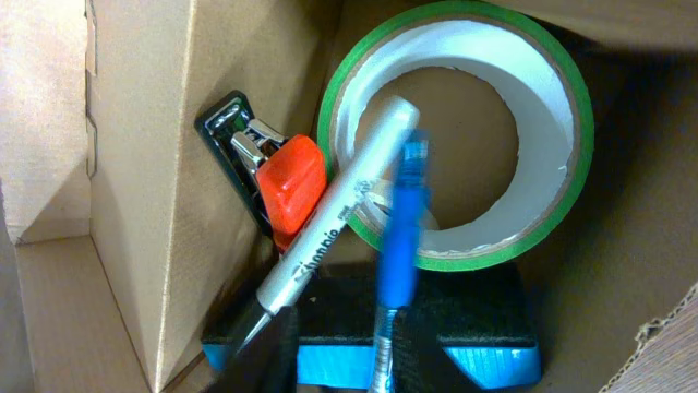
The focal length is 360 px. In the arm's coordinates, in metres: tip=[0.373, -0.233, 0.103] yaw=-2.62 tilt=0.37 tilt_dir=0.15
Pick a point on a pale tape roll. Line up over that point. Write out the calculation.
Pale tape roll: at (471, 37)
Spot straight below the gripper: (373, 275)
Gap right in the image ≈ 0.022 m
Gap up in the image ≈ 0.076 m
Image right, in the arm's axes = (cos(yaw), sin(yaw)) = (cos(-2.62), sin(-2.62)) = (-0.867, -0.498)
Image up, in the arm's axes = (-sin(yaw), cos(yaw)) = (0.498, -0.867)
Move = gap right × image right + gap up × image up = 0.022 × (-0.867, -0.498) + 0.076 × (0.498, -0.867) = (0.019, -0.077) m
Goal = tip + move = (0.373, -0.233) + (0.019, -0.077) = (0.392, -0.310) m
Distance to move = √(0.019² + (-0.077)²) = 0.079 m
Lined up before the move (within 0.02 m)? 0.079 ≥ 0.02, so no
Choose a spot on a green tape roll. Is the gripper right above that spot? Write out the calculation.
Green tape roll: at (485, 255)
Spot straight below the gripper: (373, 275)
Gap right in the image ≈ 0.035 m
Gap up in the image ≈ 0.006 m
Image right, in the arm's axes = (cos(yaw), sin(yaw)) = (cos(-2.62), sin(-2.62)) = (-0.867, -0.498)
Image up, in the arm's axes = (-sin(yaw), cos(yaw)) = (0.498, -0.867)
Move = gap right × image right + gap up × image up = 0.035 × (-0.867, -0.498) + 0.006 × (0.498, -0.867) = (-0.027, -0.023) m
Goal = tip + move = (0.373, -0.233) + (-0.027, -0.023) = (0.346, -0.256) m
Distance to move = √((-0.027)² + (-0.023)²) = 0.035 m
Lined up (within 0.02 m)? 0.035 ≥ 0.02, so no
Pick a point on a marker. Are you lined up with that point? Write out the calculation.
Marker: at (287, 280)
Spot straight below the gripper: (373, 275)
Gap right in the image ≈ -0.028 m
Gap up in the image ≈ -0.004 m
Image right, in the arm's axes = (cos(yaw), sin(yaw)) = (cos(-2.62), sin(-2.62)) = (-0.867, -0.498)
Image up, in the arm's axes = (-sin(yaw), cos(yaw)) = (0.498, -0.867)
Move = gap right × image right + gap up × image up = -0.028 × (-0.867, -0.498) + (-0.004) × (0.498, -0.867) = (0.022, 0.017) m
Goal = tip + move = (0.373, -0.233) + (0.022, 0.017) = (0.395, -0.216) m
Distance to move = √(0.022² + 0.017²) = 0.028 m
Lined up (within 0.02 m)? 0.028 ≥ 0.02, so no
